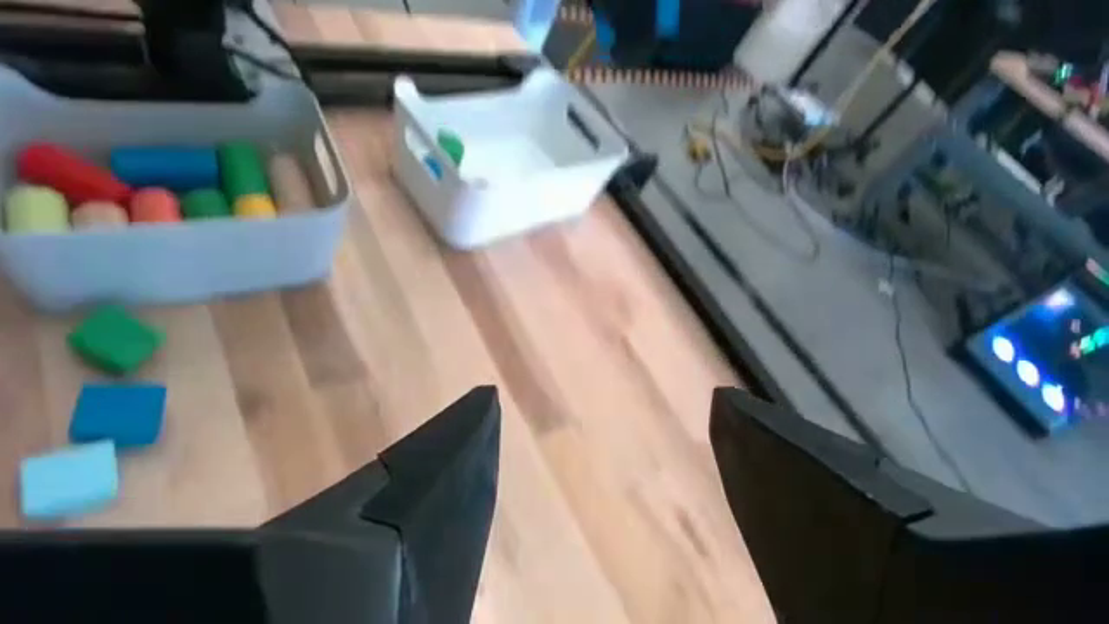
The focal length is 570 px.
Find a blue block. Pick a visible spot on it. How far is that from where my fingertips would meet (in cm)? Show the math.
Where the fingertips would meet: at (616, 411), depth: about 10.9 cm
Blue block: at (66, 477), depth: about 27.7 cm
Ahead = object depth - fingertip depth = 27.7 - 10.9 = 16.8 cm
Right of the fingertips: about -25.7 cm
Down from the fingertips: about 6.2 cm
Straight-line distance = sqrt(ahead^2 + right^2 + down^2) = sqrt(16.8^2 + (-25.7)^2 + 6.2^2) = 31.3 cm
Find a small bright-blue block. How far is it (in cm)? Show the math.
Pixel: (122, 409)
Edges: (117, 385), (117, 446)
Apparent size = 446 - 385 = 61 px
Real size: about 3.3 cm
Distance = focal length * real size / apparent size = 570 * 3.3 / 61 = 30.8 cm
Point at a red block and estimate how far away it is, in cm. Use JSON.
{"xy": [52, 167], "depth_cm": 35.4}
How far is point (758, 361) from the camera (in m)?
0.544
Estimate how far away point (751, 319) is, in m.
2.066
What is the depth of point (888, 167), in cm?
287.5
